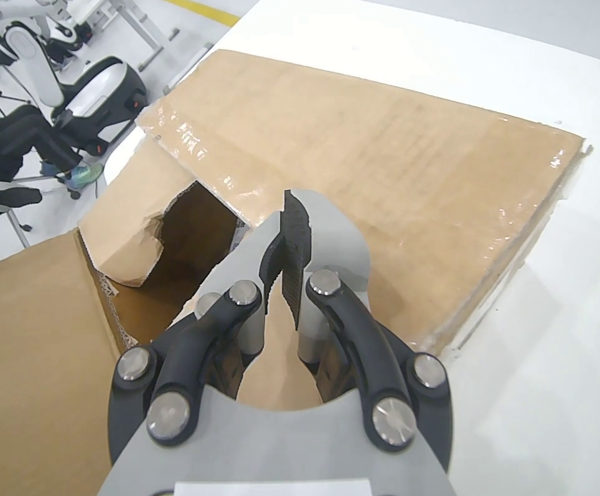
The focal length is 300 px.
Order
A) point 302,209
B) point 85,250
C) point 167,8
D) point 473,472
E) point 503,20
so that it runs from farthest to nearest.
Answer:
point 167,8 > point 503,20 > point 85,250 > point 473,472 > point 302,209

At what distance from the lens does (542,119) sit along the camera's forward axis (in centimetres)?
27.3

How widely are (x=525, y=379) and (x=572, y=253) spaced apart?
0.10 metres

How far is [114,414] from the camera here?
63 mm

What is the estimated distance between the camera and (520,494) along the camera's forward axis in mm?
208

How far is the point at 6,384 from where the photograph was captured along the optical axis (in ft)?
0.61

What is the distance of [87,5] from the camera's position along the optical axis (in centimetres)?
143.8

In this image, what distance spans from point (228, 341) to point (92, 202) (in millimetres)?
2254

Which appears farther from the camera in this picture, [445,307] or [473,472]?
[473,472]

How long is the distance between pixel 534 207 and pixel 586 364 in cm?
17.9

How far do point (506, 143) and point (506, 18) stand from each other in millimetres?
1368

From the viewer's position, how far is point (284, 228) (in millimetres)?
117

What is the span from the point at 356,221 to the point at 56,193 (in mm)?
2728

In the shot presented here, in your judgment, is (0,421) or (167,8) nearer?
(0,421)

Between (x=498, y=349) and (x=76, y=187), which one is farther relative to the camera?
(x=76, y=187)

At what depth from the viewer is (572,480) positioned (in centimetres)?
19.7

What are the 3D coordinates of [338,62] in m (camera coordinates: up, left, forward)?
(0.282, -0.056, 0.431)

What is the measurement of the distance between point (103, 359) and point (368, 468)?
0.670 ft

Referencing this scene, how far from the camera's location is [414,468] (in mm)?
57

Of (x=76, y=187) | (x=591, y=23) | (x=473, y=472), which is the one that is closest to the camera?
(x=473, y=472)

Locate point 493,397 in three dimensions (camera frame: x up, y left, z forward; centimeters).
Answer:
(-11.2, -14.3, 23.2)

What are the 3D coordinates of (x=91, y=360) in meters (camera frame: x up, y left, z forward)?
(-0.075, 0.139, 0.196)

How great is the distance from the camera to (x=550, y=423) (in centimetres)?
21.2
